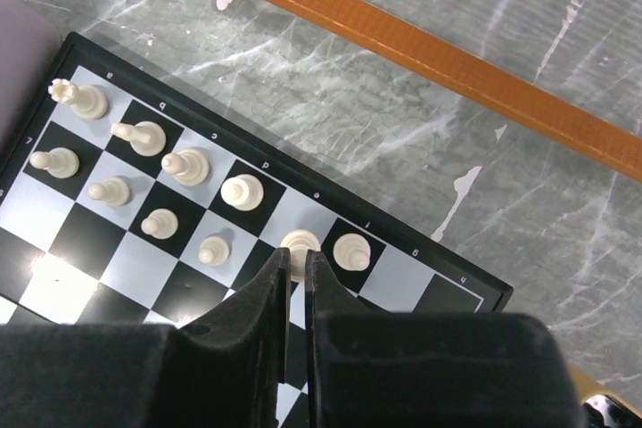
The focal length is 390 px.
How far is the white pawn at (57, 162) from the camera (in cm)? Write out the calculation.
Physical span ≈ 2.3 cm
Opposite edges: (29, 162), (78, 162)
Apparent span = 78 − 29 = 49 px
Distance = focal length × physical span ÷ apparent span = 390 × 2.3 ÷ 49 = 18.3 cm
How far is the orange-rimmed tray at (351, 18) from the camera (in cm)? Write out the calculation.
Physical span ≈ 2.1 cm
Opposite edges: (477, 101), (494, 66)
Apparent span = √((494 − 477)² + (101 − 66)²) = 39 px
Distance = focal length × physical span ÷ apparent span = 390 × 2.1 ÷ 39 = 21.0 cm
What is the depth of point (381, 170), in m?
0.229
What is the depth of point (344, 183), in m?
0.228
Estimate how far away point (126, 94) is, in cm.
20.4
